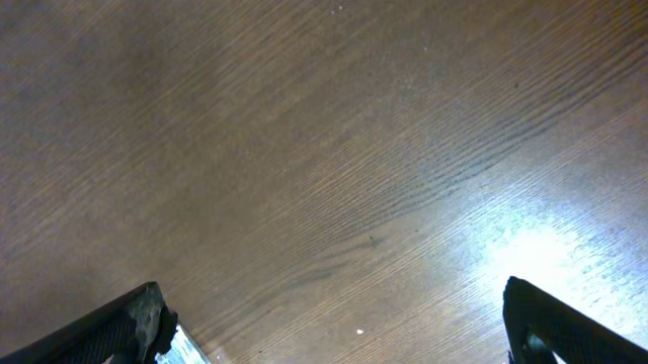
(1) What's the camera depth reading for the spot at pixel (217, 14)? Use metres. Return JSON.
Solution: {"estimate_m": 0.251}
(2) What's the camera depth reading for the spot at pixel (342, 214)? Use metres. Return JSON.
Solution: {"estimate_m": 0.275}
(3) What's the camera depth reading for the spot at pixel (265, 246)? Use metres. Return JSON.
Solution: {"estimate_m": 0.282}
